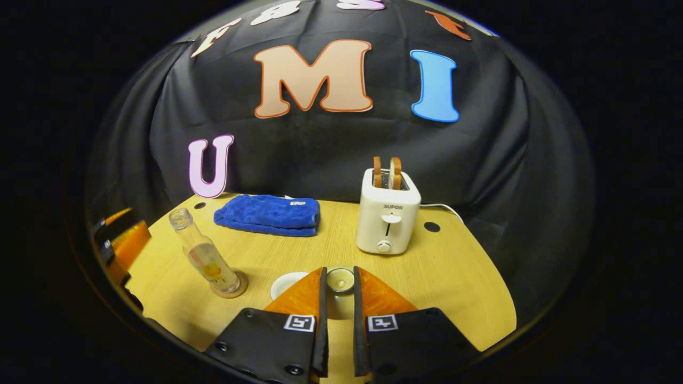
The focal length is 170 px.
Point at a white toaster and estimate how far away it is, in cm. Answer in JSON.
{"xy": [390, 206], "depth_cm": 31.8}
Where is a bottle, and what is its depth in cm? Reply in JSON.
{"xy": [207, 262], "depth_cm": 18.9}
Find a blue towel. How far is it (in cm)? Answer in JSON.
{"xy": [264, 214], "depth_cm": 48.5}
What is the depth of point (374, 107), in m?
0.458
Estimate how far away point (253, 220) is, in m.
0.455
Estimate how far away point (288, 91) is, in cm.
43.3
